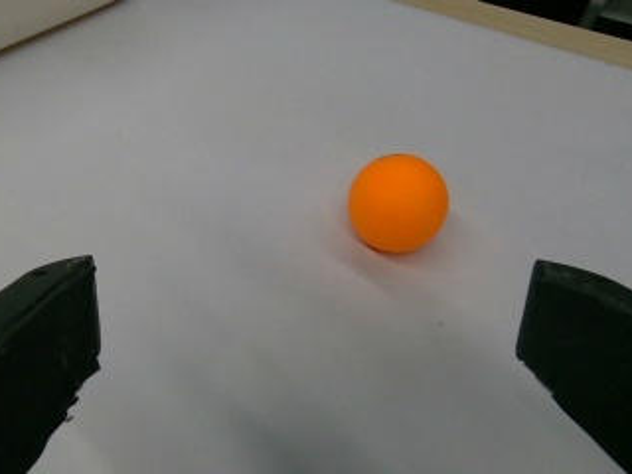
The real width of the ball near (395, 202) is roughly 1.5 inches.
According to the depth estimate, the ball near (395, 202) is 6.5 inches from the camera.
